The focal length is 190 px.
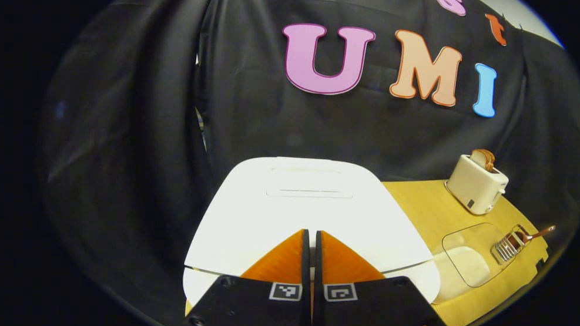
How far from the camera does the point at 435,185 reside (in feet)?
1.836

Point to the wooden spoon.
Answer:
(532, 233)

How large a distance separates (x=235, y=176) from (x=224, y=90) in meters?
0.408

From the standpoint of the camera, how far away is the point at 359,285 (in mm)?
67

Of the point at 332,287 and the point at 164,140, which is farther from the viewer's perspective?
the point at 164,140

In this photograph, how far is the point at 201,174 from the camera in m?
0.625

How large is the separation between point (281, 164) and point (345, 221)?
5.73 inches

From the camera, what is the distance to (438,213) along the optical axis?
418 mm

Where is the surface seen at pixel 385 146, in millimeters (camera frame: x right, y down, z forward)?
(348, -67, 623)

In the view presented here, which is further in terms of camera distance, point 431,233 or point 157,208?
point 157,208

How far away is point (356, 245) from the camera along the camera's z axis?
14.9 cm

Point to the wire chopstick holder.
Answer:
[509,244]

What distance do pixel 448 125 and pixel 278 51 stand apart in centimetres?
72.0

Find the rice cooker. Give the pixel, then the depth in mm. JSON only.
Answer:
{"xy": [302, 209], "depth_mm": 201}

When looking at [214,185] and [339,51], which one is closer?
[339,51]

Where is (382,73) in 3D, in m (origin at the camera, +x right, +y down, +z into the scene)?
(0.291, -0.331, 0.487)

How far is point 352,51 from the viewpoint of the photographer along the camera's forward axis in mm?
466

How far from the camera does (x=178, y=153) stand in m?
0.507

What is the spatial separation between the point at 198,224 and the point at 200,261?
0.614m

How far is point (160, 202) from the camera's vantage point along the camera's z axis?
0.492 meters
